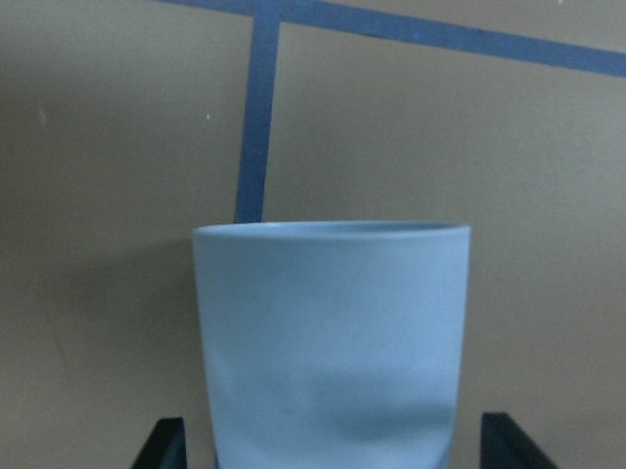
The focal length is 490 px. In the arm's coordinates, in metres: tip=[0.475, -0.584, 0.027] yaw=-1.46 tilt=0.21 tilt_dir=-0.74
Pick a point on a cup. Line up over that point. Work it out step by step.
Cup: pixel (331, 319)
Spot straight below the gripper: (328, 424)
Gap right in the image ≈ 0.001 m
Gap up in the image ≈ 0.035 m
Image right, in the arm's axes = (cos(yaw), sin(yaw)) = (cos(-1.46), sin(-1.46)) = (0.111, -0.994)
Image up, in the arm's axes = (-sin(yaw), cos(yaw)) = (0.994, 0.111)
Move = gap right * image right + gap up * image up = 0.001 * (0.111, -0.994) + 0.035 * (0.994, 0.111) = (0.035, 0.003) m
Target = tip + move = (0.475, -0.584) + (0.035, 0.003) = (0.510, -0.581) m
Distance to move = sqrt(0.035^2 + 0.003^2) = 0.035 m
Already lined up (within 0.02 m)? 0.035 >= 0.02, so no
